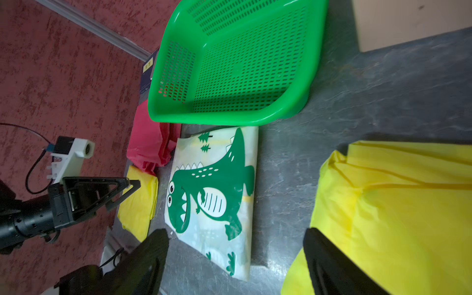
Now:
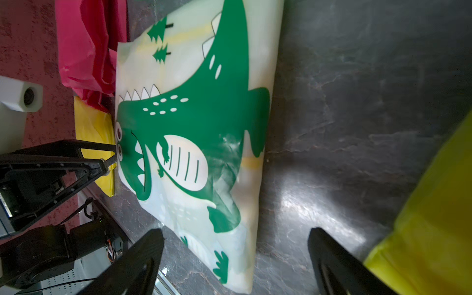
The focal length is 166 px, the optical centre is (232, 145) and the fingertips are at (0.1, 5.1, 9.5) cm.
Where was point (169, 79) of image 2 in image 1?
[209, 160]
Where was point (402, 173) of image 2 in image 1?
[310, 202]
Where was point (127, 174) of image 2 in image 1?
[172, 216]
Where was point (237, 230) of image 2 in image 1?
[240, 235]
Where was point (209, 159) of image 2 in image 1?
[227, 198]
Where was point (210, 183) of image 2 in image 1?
[227, 210]
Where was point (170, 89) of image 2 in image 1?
[209, 164]
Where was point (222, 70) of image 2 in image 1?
[234, 158]
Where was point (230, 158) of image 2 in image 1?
[236, 197]
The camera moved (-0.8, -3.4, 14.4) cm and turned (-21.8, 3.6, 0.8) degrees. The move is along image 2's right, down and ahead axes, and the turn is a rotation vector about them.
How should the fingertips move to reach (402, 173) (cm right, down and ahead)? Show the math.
In image 1: (310, 202)
Lens distortion: small
Corrected for the turn = (310, 202) rotated by (21.8, -3.6, -0.8) degrees = (294, 135)
Disparity in x = 294 - 402 = -108 px
Pixels from centre = 294 - 232 = 62 px
Depth = (focal length * move right - pixels from centre * move ahead) / disparity = (166 * (-0.8) - 62 * 14.4) / (-108) = (-132.8 - 892.8) / (-108) = -1025.6 / (-108) = 9.5 cm
Right of the camera = (x - centre x) * depth / focal length = (402 - 232) * 9.5 / 166 = 9.7 cm
Down from the camera = (y - centre y) * depth / focal length = (173 - 145) * 9.5 / 166 = 1.6 cm
From the fingertips = (right, down, depth) - fingertips = (9.7, 1.6, 9.5) - (0.1, 5.1, 9.5) = (9.6, -3.5, 0.0) cm
Between the fingers? no
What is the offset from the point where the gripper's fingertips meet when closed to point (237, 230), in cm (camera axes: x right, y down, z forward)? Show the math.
In image 1: (240, 235)
Lens distortion: small
Corrected for the turn = (240, 235) rotated by (21.8, -3.6, -0.8) degrees = (230, 164)
Disparity in y = 164 - 230 = -66 px
Pixels from centre = 164 - 145 = 19 px
Depth = (focal length * move down - pixels from centre * move ahead) / disparity = (166 * (-3.4) - 19 * 14.4) / (-66) = (-564.4 - 273.6) / (-66) = -838 / (-66) = 12.7 cm
Right of the camera ~ 0.3 cm
Down from the camera ~ 6.1 cm
From the fingertips = (right, down, depth) - fingertips = (0.3, 6.1, 12.7) - (0.1, 5.1, 9.5) = (0.2, 1.0, 3.2) cm
Between the fingers? no
